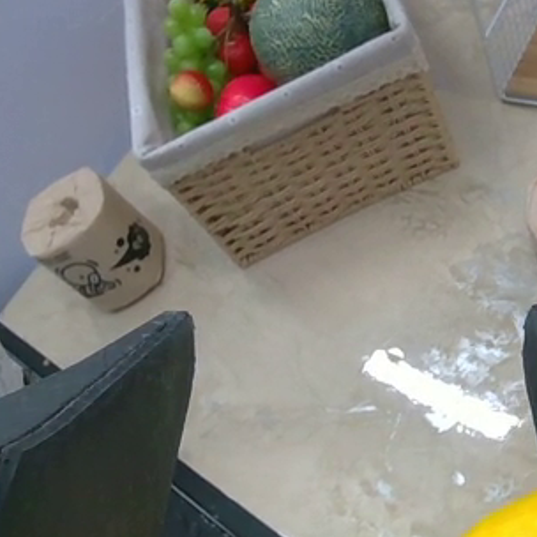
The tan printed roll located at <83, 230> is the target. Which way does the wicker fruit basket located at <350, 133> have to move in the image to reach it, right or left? left
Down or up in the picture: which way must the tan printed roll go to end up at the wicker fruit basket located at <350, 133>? up
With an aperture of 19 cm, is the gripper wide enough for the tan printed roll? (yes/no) Yes.
